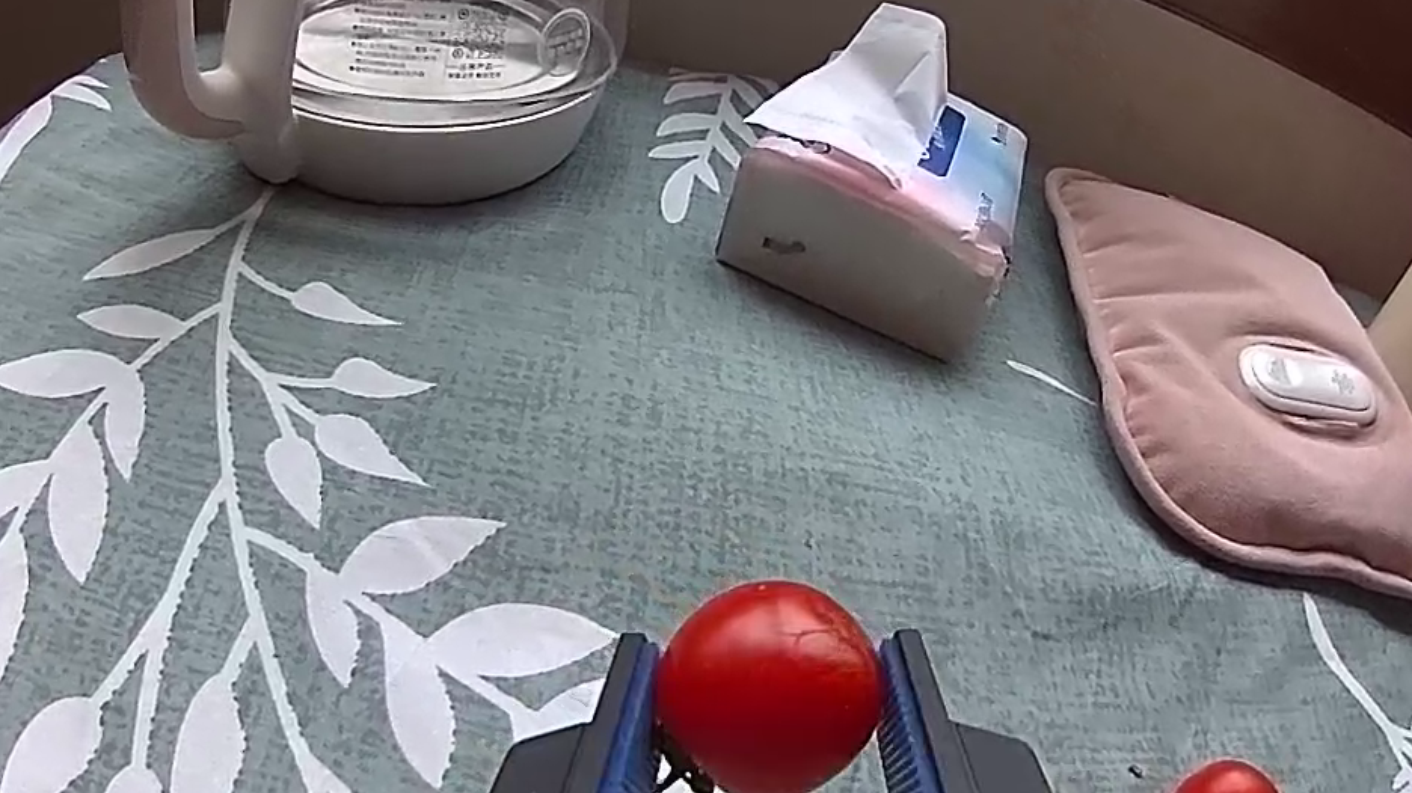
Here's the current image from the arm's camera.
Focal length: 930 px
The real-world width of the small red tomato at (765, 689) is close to 1.1 inches.
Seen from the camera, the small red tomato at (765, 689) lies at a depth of 4.2 inches.
